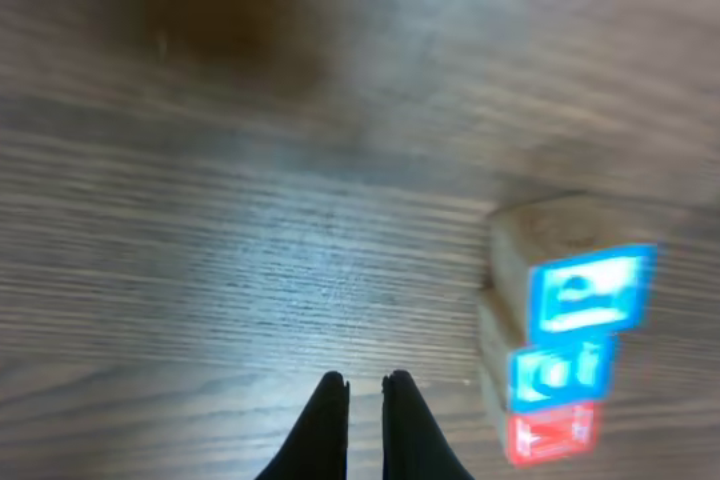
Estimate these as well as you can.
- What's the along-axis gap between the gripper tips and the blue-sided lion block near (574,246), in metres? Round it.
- 0.03m.
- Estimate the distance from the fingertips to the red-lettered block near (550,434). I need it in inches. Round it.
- 4in.
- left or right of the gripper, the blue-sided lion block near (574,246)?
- Right.
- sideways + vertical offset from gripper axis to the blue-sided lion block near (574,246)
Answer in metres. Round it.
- 0.06m to the right; 0.02m up.
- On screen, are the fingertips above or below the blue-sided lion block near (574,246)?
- Below.
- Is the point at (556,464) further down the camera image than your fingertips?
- Yes.
